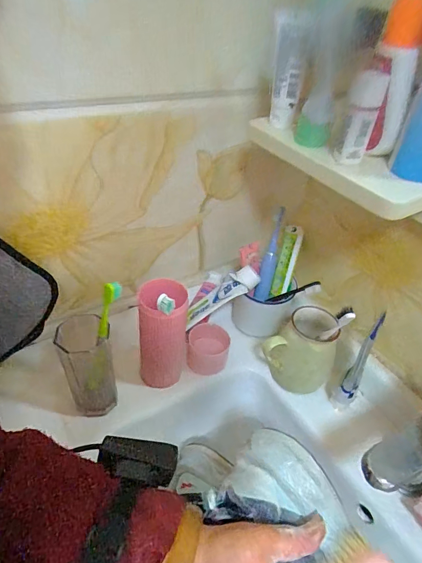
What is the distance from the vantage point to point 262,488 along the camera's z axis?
0.32 meters

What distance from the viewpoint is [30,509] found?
0.26 m

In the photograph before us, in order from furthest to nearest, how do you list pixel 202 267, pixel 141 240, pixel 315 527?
pixel 202 267
pixel 141 240
pixel 315 527

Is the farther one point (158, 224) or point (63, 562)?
point (158, 224)

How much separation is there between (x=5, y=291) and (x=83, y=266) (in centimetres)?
11.7

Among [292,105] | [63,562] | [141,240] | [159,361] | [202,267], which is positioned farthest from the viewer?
[202,267]

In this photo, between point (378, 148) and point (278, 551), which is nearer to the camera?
point (278, 551)

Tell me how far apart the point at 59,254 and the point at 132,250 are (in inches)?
4.18

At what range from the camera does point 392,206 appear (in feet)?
1.07

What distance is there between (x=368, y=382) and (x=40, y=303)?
464mm

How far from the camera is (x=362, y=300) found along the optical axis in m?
0.54

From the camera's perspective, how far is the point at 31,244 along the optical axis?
0.46 m

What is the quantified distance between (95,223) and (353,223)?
355 millimetres

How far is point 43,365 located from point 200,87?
0.43 m

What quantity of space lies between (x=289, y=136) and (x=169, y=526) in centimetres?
40.0

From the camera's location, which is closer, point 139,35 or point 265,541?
point 265,541

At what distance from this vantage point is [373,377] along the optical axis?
536mm

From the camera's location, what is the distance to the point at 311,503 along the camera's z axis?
0.31 meters

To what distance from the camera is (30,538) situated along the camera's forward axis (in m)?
0.25

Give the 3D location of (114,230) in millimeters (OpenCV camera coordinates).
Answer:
(-135, -72, 514)

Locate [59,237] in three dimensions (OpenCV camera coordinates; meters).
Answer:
(-0.195, -0.057, 0.472)

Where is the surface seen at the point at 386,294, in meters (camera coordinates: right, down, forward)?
(0.241, 0.017, 0.505)

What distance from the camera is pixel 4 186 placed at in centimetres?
39.7
